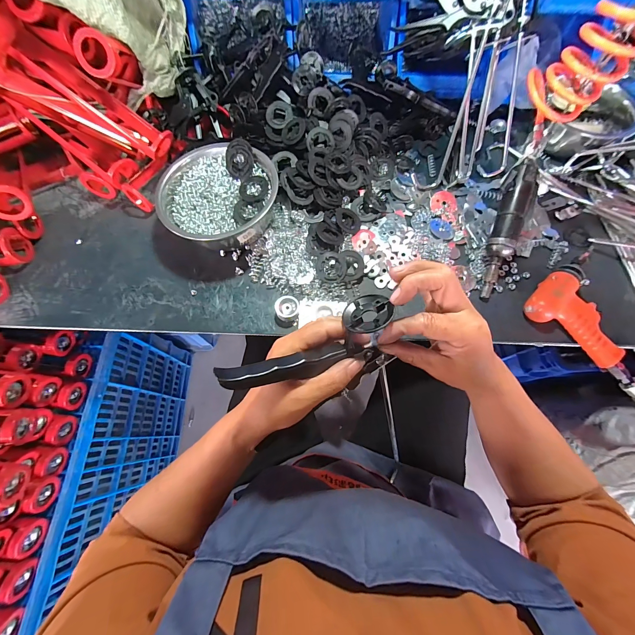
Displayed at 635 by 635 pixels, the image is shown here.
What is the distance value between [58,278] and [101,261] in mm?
70

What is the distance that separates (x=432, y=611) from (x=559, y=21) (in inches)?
41.05

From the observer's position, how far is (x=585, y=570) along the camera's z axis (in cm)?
22.4

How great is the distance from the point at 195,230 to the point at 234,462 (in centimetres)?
34.2

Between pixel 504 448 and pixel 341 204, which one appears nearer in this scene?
pixel 504 448

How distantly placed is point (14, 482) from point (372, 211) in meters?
0.69

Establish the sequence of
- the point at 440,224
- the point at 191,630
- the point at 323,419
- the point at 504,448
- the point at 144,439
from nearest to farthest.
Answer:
the point at 191,630, the point at 504,448, the point at 440,224, the point at 144,439, the point at 323,419

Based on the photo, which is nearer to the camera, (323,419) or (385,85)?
(385,85)

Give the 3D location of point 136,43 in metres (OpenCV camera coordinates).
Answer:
(-0.278, -0.420, 0.442)

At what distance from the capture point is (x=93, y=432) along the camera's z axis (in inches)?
22.32

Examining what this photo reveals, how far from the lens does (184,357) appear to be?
0.95m

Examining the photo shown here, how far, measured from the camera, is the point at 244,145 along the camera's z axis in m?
0.46

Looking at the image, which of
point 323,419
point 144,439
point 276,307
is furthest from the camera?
point 323,419

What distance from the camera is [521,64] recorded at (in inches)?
23.90

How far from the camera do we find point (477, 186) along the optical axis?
54.5 cm

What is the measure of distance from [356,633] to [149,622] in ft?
0.45

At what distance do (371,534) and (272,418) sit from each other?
13.6 centimetres

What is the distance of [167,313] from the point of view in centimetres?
44.6

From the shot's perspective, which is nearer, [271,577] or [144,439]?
[271,577]

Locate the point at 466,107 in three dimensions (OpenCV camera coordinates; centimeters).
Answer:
(24.5, -34.8, 47.6)

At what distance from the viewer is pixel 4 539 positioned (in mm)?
443

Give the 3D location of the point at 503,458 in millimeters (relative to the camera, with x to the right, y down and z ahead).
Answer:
(201, 153, 312)

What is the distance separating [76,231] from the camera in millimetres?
499
